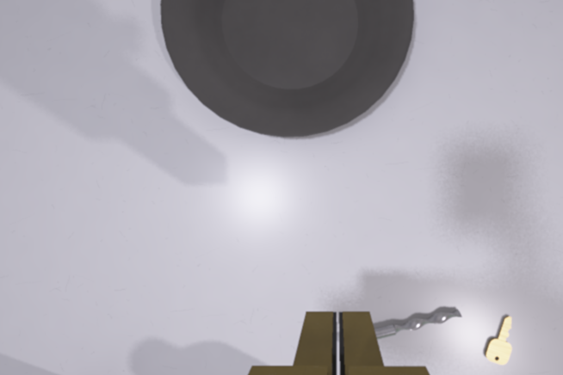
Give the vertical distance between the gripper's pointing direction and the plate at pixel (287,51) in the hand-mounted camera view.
Up by 179 mm
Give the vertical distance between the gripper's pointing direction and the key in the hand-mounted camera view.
Down by 67 mm
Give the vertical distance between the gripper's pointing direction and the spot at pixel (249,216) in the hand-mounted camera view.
Up by 41 mm
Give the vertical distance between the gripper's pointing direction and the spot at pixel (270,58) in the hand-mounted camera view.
Up by 173 mm
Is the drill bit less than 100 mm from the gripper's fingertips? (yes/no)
No
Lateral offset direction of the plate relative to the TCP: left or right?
Left
